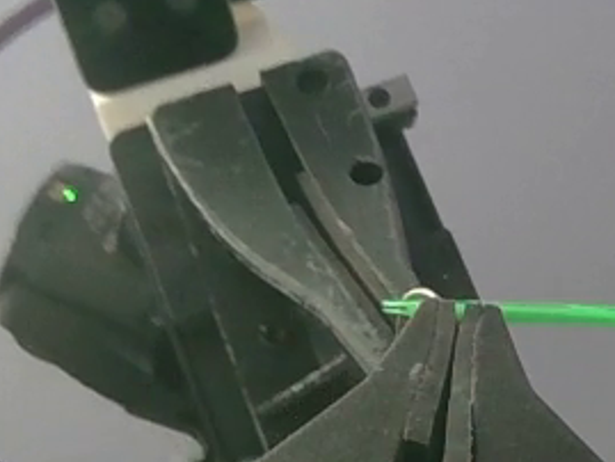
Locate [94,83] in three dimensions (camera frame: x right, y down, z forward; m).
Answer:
(-0.054, -0.039, 0.272)

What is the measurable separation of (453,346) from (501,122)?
700 millimetres

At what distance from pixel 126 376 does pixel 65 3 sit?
14.0 cm

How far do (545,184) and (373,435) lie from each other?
73.8 centimetres

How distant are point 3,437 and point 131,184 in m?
0.629

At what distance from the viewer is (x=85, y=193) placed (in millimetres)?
332

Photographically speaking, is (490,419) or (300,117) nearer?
(490,419)

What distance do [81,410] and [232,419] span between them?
601mm

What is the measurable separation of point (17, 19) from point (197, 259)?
59.7 cm

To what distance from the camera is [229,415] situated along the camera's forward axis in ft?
0.827

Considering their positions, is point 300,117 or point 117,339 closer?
point 300,117

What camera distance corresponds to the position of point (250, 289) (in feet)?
0.778

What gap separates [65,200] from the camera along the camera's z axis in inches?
12.98

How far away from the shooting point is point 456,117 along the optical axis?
79.9 cm

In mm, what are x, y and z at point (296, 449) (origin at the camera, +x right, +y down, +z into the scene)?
(-1, 20, 92)

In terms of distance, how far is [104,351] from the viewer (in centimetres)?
34.3

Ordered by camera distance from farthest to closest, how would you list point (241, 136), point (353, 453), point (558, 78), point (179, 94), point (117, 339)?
point (558, 78) > point (117, 339) > point (179, 94) > point (241, 136) > point (353, 453)

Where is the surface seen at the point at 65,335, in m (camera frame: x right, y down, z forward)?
(-0.076, 0.033, 0.341)

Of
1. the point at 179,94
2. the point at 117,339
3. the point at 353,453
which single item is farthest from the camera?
the point at 117,339

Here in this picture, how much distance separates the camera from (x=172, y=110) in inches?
9.63

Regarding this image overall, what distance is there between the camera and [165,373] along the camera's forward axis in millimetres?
343

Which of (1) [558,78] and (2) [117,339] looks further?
(1) [558,78]

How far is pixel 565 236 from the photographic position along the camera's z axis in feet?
2.654
